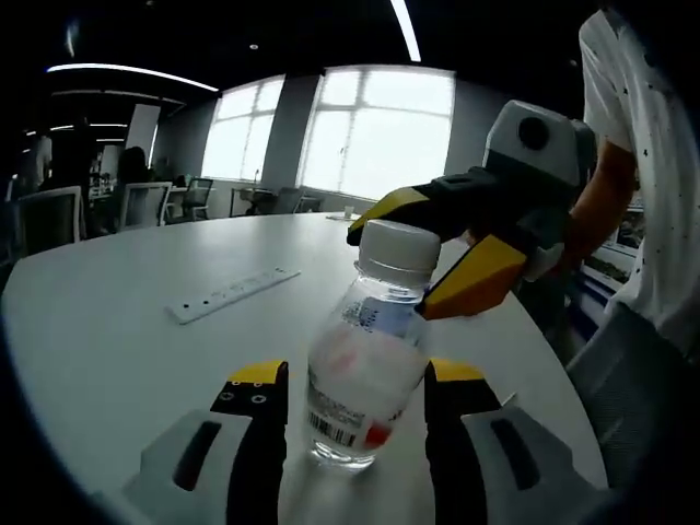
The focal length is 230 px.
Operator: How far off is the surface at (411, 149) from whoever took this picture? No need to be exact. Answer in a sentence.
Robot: The camera is 91 inches from the surface at (411, 149).
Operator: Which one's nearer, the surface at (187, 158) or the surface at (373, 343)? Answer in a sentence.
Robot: That would be the surface at (373, 343).
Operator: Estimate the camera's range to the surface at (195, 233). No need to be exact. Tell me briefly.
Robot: About 24 inches.
